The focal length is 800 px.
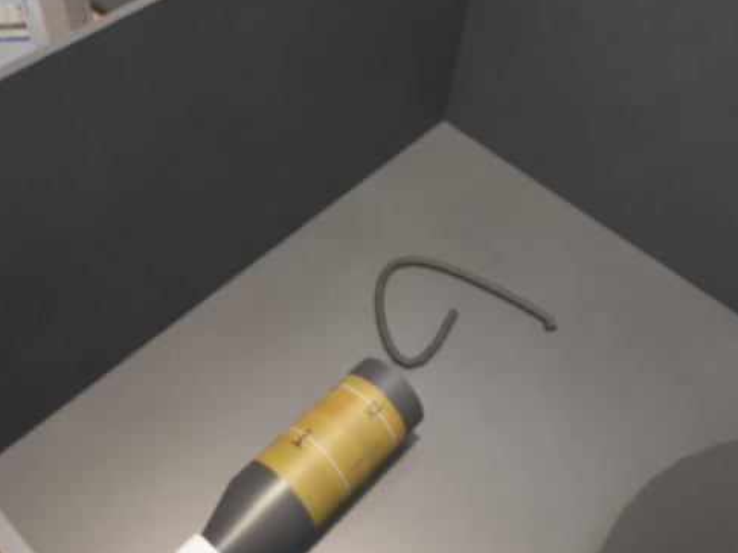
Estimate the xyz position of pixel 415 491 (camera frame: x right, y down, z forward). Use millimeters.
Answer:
(24, 113, 431)

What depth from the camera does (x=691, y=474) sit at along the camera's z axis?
43.1 cm

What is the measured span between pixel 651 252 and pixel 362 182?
19.8 cm

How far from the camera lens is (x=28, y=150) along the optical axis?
308 mm

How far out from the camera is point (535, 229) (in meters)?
0.54

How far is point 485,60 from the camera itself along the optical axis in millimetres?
535

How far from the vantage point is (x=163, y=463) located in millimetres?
427

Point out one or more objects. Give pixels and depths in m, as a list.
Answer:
- bottle [302, 477]: 0.383 m

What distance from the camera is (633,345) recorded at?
1.630 ft

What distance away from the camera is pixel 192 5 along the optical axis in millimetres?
328

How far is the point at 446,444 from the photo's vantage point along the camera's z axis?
44.8 cm

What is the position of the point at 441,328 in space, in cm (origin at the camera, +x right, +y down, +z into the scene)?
(4.3, 3.1, 48.6)
